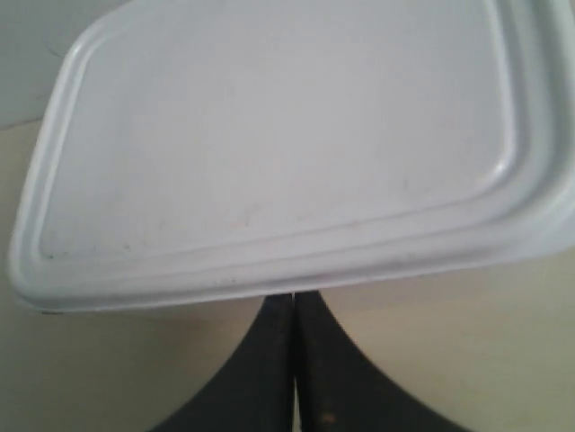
Euclidean the point at 454,304–the white container at 278,134 (inches):
3
viewer distance to the white container at 278,134 (inches):
6
depth of the point at 508,300 (inches):
6
camera depth of the point at 258,121 (inches):
6
depth reading for the point at 558,352 (inches):
5
the point at 553,270 observed depth (inches):
6
further back: the point at 176,404 or the point at 454,304:
point at 176,404
